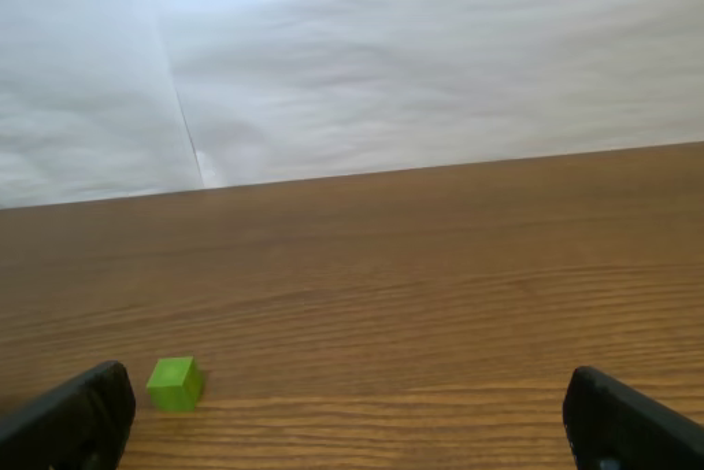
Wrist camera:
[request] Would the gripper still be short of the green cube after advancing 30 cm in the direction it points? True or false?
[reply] False
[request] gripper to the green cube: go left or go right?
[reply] It's left for the green cube.
